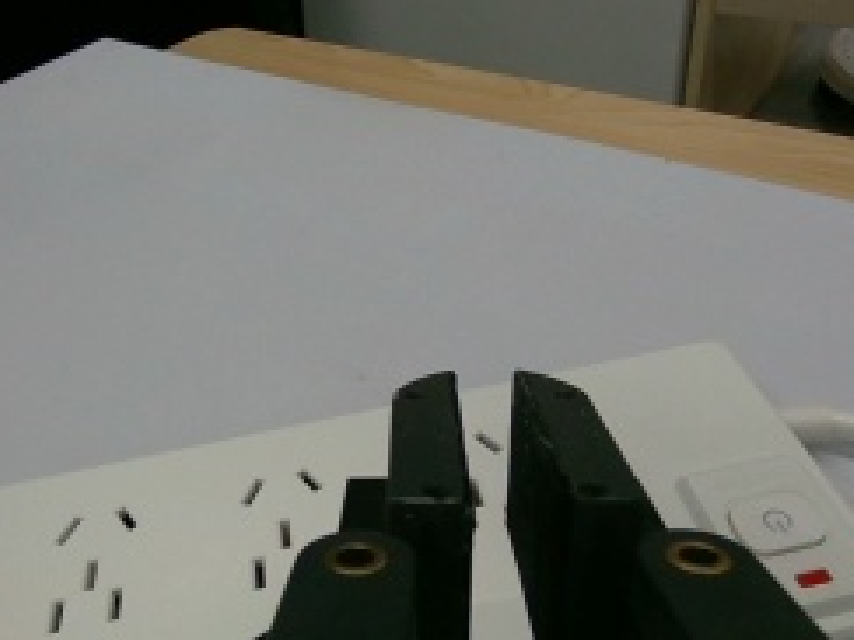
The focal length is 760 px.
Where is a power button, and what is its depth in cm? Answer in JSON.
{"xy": [778, 522], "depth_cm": 15.6}
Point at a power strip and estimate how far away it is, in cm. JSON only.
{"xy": [124, 557], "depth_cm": 16.9}
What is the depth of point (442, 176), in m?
0.330
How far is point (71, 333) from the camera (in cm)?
27.5
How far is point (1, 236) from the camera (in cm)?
33.3
